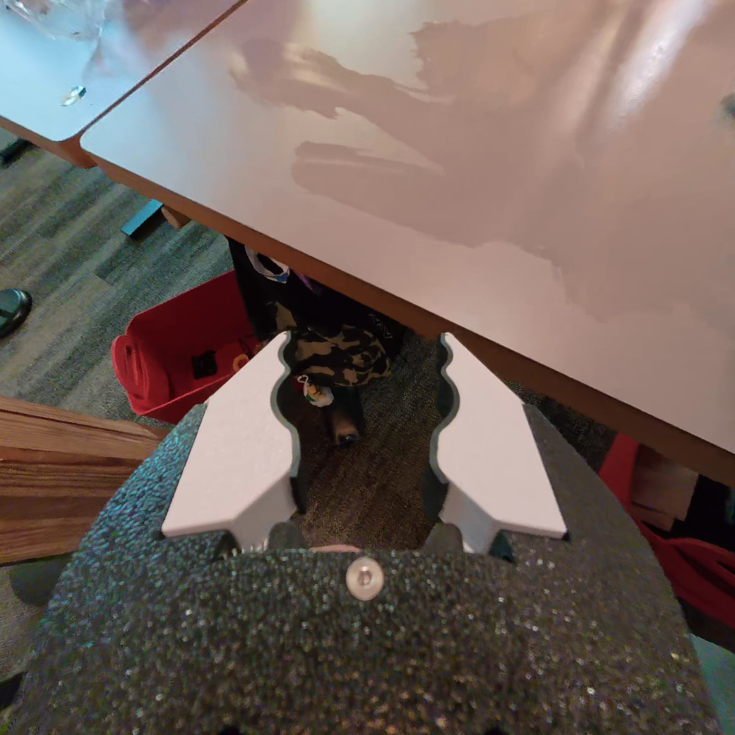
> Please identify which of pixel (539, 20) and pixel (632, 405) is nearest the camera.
Of pixel (539, 20) and pixel (632, 405), nearest the camera position is pixel (632, 405).
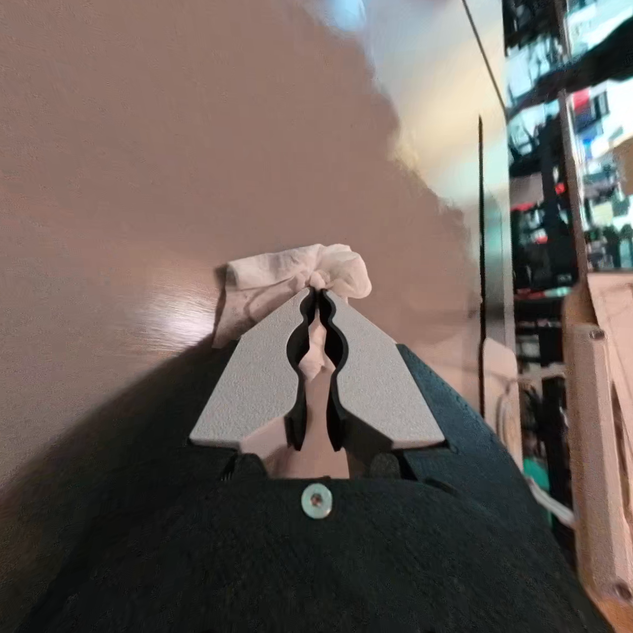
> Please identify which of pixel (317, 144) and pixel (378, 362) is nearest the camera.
Of pixel (317, 144) and pixel (378, 362), nearest the camera position is pixel (378, 362).
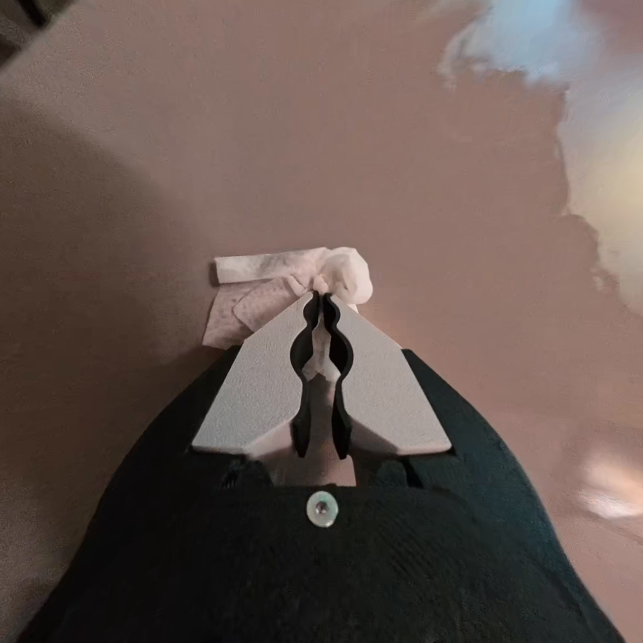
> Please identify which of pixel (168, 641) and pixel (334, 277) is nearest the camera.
Of pixel (168, 641) and pixel (334, 277), nearest the camera position is pixel (168, 641).
